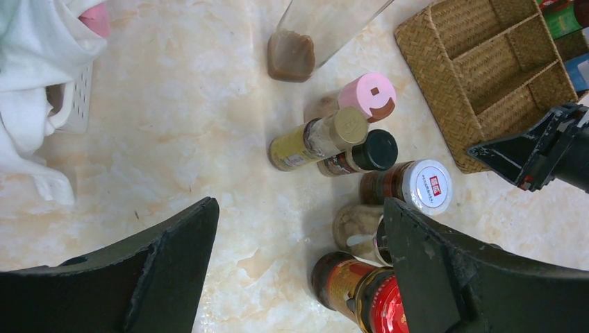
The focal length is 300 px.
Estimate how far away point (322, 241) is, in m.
0.370
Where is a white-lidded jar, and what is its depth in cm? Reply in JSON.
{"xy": [416, 182], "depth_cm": 31.2}
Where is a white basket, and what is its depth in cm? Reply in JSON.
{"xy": [68, 96], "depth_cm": 21.6}
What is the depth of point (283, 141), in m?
0.307
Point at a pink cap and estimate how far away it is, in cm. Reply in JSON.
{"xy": [369, 94], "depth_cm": 28.7}
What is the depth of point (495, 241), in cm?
48.5
